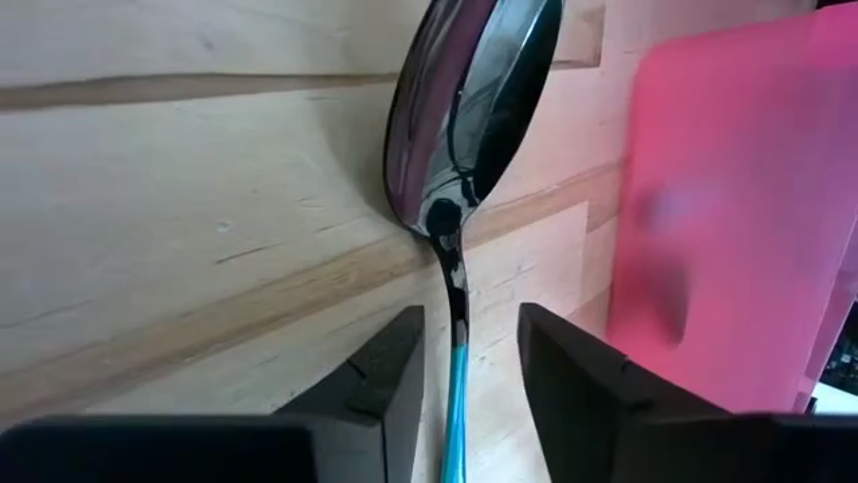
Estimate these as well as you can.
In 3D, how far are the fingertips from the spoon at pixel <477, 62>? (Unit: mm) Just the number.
62
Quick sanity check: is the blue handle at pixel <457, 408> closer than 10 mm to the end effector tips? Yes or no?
No.
